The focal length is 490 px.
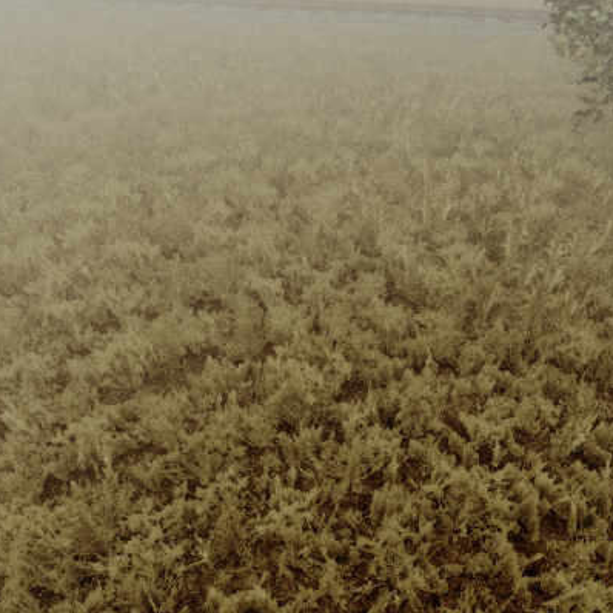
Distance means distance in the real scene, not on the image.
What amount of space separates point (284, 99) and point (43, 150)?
16.1 ft

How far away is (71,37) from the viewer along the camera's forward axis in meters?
17.1

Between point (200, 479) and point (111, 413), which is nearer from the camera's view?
point (200, 479)

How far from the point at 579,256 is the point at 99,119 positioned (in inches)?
384

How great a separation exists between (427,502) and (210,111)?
10.0 meters

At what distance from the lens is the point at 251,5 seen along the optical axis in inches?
826

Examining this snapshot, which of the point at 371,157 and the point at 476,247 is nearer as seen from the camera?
the point at 476,247

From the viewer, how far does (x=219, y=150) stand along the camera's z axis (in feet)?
32.4

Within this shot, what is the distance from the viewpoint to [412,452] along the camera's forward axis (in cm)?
450

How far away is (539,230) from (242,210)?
15.6ft

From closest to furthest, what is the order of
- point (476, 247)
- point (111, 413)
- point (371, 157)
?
point (111, 413) < point (476, 247) < point (371, 157)

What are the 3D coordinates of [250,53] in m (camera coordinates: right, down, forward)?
(-1.53, -7.47, 15.42)

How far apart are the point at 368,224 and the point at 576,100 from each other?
856 centimetres

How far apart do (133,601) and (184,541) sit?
1.62ft

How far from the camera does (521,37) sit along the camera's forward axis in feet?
58.7

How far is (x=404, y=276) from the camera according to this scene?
621cm

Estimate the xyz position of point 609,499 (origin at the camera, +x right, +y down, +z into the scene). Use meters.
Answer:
(2.48, 1.58, 3.65)

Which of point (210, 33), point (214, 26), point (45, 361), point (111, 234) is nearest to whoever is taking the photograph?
point (45, 361)

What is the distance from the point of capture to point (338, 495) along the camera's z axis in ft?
13.3

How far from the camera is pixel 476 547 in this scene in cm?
382

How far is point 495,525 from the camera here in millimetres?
3783

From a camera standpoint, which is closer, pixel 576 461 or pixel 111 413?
pixel 576 461

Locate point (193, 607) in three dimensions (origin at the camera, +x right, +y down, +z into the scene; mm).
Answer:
(-820, 2256, 3720)
